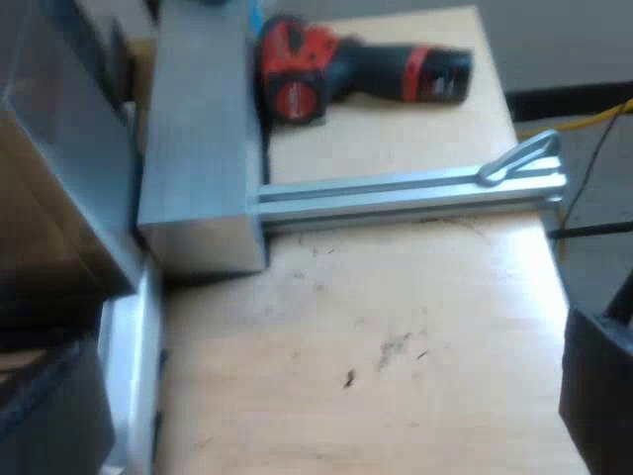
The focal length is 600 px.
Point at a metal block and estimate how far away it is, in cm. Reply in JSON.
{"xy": [199, 223], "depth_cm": 42.2}
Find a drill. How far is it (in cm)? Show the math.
Pixel: (311, 68)
Endpoints: (260, 64), (459, 101)
Apparent size = √((459 - 260)² + (101 - 64)²) = 202 px
True size ≈ 18.6 cm
Distance = focal length · true size / apparent size = 600 · 18.6 / 202 = 55.2 cm
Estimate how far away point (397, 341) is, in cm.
43.8
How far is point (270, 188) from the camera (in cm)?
48.6
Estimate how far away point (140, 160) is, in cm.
45.7
